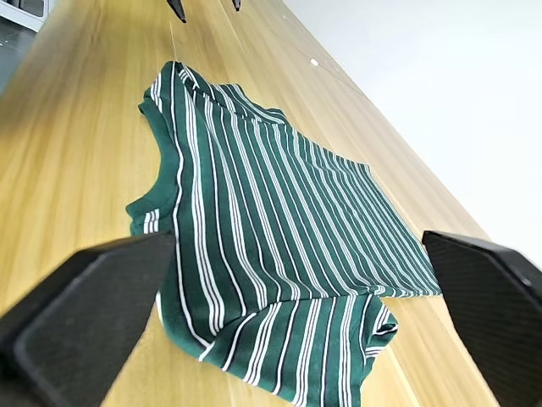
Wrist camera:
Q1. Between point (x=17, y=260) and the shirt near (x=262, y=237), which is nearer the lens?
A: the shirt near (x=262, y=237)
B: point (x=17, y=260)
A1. B

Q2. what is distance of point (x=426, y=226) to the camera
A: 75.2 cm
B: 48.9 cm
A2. B

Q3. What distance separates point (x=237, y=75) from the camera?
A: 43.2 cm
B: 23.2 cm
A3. A

